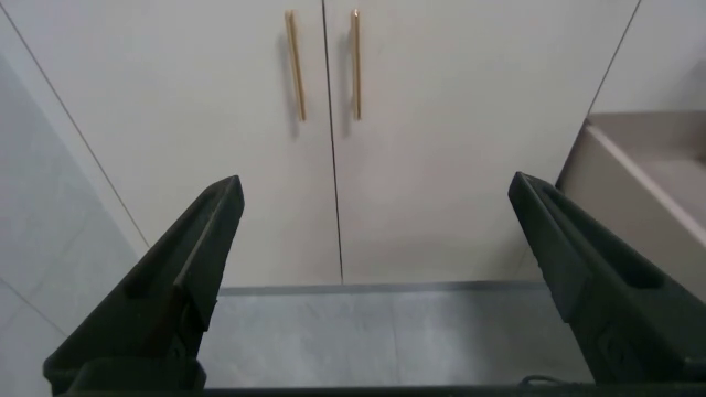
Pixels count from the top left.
1. what depth is the surface at (224, 21) at
I need it in cm. Reply in plain English.
About 44.5 cm.
2. How far do you reckon the surface at (110, 211) is from the surface at (677, 179) in cm? Reply in plain English.
They're about 107.6 cm apart.
3. Is the distance from the camera to the surface at (110, 211) greater than the distance to the surface at (23, 218)?
yes
4. What depth does the camera see the surface at (32, 367) at in cm? Reply in plain English.
I'd say 51.2 cm.
5. camera to the surface at (677, 179) distance pls
I need it in cm. Reply in plain English.
About 70.1 cm from the camera.
6. Find the real distance, not the image one, between the surface at (330, 281) and the surface at (23, 218). I need it in cm. Reply in plain English.
Roughly 55.5 cm in a straight line.
